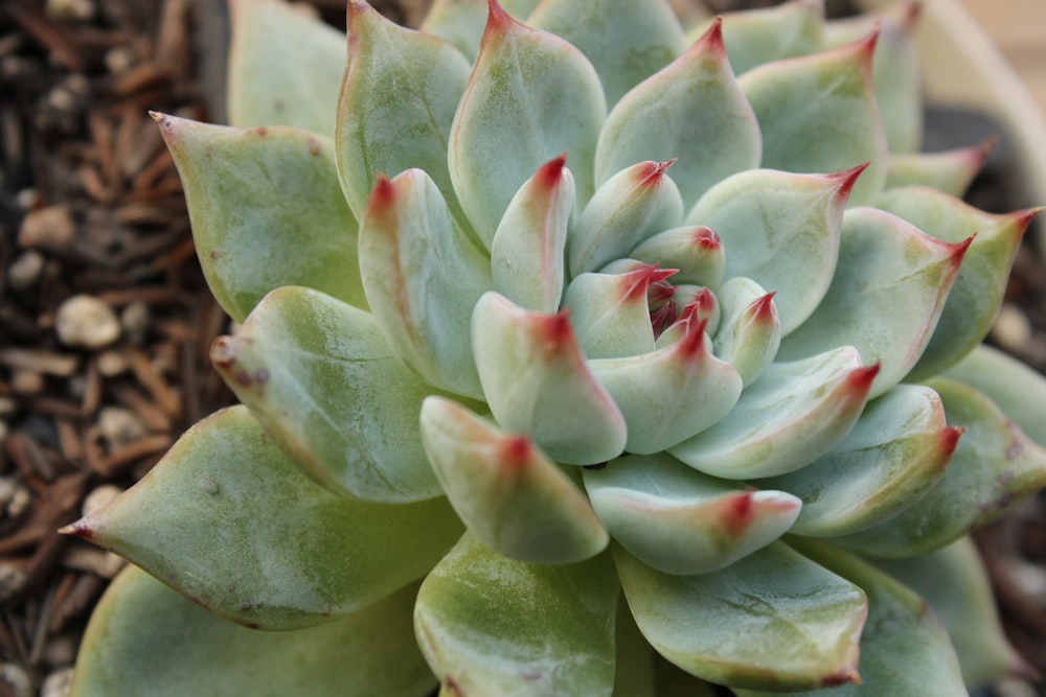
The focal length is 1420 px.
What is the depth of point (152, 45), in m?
0.16
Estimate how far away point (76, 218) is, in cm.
14.5
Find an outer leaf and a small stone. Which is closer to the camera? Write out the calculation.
Outer leaf: pixel (257, 544), depth: about 10.9 cm
Small stone: pixel (86, 323), depth: about 13.9 cm
Depths: 10.9 < 13.9
Answer: outer leaf
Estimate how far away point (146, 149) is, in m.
0.15
